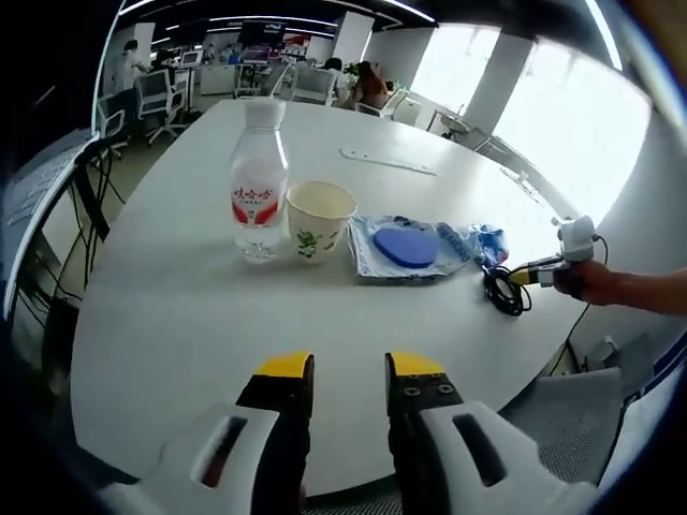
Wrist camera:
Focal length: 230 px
The width of the paper cup is 6 centimeters.
The actual length of the paper cup is close to 9 centimeters.
Between the paper cup and the blue round lid, the one that comes first in depth is the paper cup.
